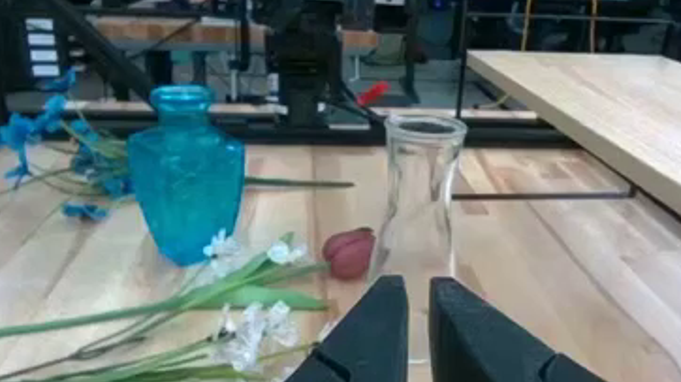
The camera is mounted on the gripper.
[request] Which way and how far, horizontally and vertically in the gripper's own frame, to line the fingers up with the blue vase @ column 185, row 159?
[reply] left by 14.5 cm; down by 6.6 cm
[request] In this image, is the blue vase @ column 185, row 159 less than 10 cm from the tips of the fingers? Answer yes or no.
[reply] no
